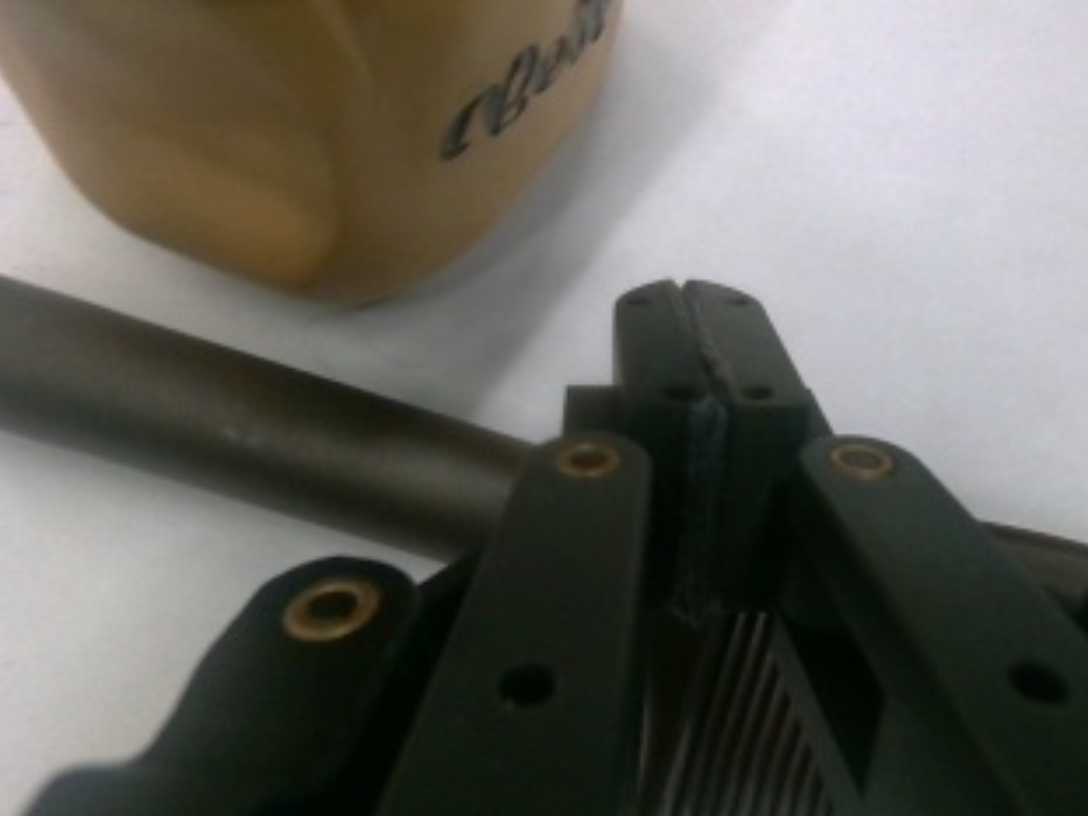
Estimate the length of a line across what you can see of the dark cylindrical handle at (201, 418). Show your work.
Physical size ≈ 1.7 cm
Edge pixels: (183, 478), (223, 347)
Size in the image = √((223 - 183)² + (478 - 347)²) = 137 px
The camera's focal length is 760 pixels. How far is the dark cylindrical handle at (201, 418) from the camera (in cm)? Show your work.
Distance from the camera = focal length × physical size / size in the image = 760 × 1.7 / 137 = 9.4 cm
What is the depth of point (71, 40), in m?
0.068
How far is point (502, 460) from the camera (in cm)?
9.2
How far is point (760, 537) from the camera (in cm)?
8.4
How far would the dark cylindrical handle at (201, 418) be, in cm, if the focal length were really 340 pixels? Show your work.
Distance from the camera = focal length × physical size / size in the image = 340 × 1.7 / 137 = 4.2 cm
